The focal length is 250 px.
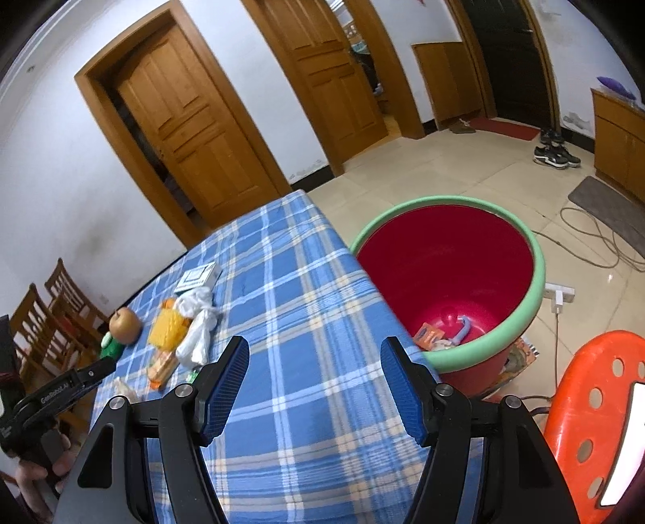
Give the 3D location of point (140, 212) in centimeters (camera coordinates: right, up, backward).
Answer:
(-138.5, 49.8, -154.4)

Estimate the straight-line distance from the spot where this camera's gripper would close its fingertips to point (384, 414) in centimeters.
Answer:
7.7

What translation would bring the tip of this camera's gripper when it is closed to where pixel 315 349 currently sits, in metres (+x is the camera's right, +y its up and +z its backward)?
(-0.003, -0.028, -0.083)

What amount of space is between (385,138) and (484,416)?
8.655 ft

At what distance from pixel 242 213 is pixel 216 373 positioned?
7.426ft

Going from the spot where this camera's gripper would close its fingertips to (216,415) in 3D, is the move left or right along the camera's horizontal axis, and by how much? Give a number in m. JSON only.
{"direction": "left", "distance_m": 0.036}

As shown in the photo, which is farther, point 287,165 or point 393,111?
point 393,111

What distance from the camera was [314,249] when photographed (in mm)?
319

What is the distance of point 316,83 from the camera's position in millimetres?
1640

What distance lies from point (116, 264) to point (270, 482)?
2.337 m

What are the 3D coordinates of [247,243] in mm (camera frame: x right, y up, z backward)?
(-116, 54, -404)

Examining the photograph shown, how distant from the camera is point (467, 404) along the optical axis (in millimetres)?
63

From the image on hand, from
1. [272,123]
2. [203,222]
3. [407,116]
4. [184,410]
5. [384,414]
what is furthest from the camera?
[203,222]

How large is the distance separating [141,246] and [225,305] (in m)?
1.949

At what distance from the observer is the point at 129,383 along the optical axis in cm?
28.9

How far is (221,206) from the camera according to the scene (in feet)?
6.911

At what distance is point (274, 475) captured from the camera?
0.141 m

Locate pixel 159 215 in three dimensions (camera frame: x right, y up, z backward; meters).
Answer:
(-1.228, 0.468, -1.627)

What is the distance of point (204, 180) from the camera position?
193.3cm

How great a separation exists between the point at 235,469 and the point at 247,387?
8.1cm

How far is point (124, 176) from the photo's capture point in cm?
133.8

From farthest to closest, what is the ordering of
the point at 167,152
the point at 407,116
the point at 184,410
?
the point at 407,116 > the point at 167,152 > the point at 184,410

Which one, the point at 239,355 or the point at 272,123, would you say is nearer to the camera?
the point at 239,355

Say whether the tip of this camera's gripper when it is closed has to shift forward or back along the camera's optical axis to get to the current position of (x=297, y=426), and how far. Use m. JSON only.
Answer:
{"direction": "forward", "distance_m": 0.037}

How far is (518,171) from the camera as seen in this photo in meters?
1.050

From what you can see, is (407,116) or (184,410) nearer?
(184,410)

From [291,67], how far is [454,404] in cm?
199.5
